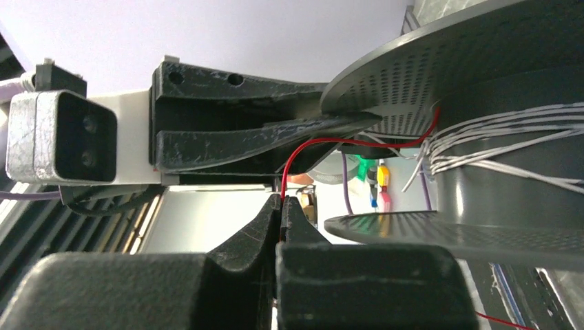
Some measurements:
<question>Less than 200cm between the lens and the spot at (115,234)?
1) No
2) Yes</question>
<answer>1)</answer>
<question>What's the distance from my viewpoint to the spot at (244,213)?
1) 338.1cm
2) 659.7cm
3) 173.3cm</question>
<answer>1)</answer>
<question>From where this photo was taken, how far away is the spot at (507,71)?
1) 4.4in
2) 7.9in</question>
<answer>1)</answer>
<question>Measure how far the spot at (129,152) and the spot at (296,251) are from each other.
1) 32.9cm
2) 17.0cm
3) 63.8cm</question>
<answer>2)</answer>
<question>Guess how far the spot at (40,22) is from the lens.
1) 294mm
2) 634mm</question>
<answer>2)</answer>
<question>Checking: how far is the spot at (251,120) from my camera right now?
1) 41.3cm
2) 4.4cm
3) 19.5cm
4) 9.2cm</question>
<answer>3)</answer>
